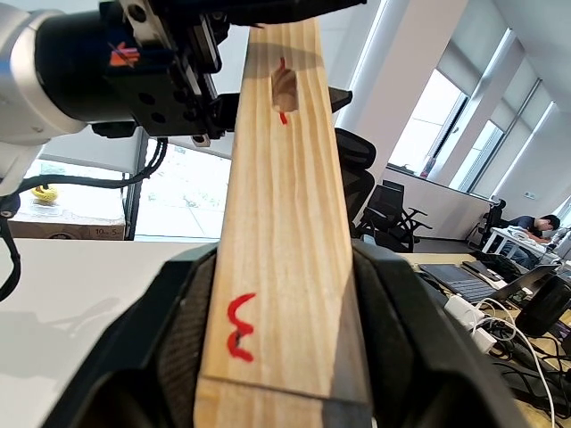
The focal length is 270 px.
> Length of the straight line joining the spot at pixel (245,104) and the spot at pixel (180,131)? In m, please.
0.049
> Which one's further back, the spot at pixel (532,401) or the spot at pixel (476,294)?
spot at pixel (476,294)
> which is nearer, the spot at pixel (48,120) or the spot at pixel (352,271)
spot at pixel (352,271)
